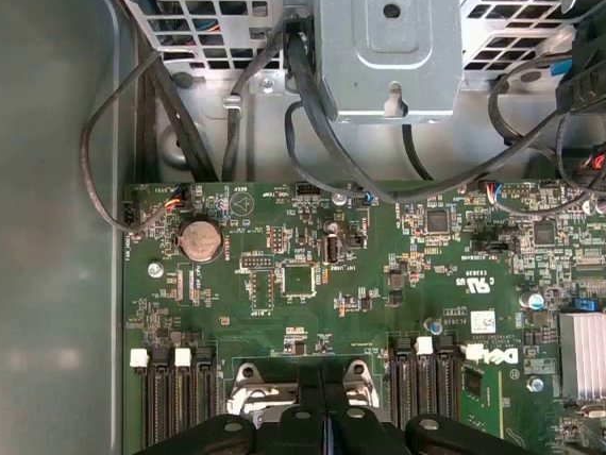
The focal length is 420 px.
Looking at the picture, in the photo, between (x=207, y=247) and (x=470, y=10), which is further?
(x=207, y=247)

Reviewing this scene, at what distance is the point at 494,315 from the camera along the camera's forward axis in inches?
8.74

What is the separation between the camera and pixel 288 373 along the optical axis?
21.4 centimetres

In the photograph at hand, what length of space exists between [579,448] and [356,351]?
0.11 metres

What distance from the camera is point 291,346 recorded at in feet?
0.71

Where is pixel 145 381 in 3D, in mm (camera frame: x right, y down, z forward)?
(-78, 76, 207)

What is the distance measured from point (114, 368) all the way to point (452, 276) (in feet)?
0.58

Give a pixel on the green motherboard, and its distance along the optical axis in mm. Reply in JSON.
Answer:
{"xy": [310, 238], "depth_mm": 219}

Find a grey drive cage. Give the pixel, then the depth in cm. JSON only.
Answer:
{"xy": [385, 26], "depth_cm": 14.2}

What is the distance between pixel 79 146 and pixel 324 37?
0.11 meters

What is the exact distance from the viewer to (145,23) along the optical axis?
17.8cm

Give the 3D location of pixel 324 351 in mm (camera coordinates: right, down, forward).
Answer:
(11, 63, 216)

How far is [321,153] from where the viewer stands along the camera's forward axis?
0.23 meters

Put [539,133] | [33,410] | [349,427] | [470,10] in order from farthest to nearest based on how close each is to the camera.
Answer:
[539,133]
[470,10]
[33,410]
[349,427]

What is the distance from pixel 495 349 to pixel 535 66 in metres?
0.15

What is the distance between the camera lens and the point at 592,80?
0.538 ft

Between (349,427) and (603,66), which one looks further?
(603,66)

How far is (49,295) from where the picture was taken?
14.9 cm

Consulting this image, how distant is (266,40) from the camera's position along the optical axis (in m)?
0.20
